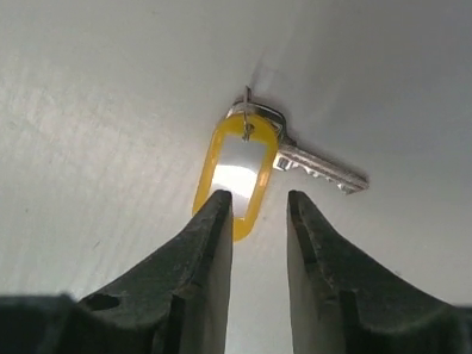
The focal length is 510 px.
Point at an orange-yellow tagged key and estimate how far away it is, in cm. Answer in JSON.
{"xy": [240, 153], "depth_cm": 16.6}
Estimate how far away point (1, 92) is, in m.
0.170
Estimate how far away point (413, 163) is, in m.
0.171
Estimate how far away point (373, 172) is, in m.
0.173
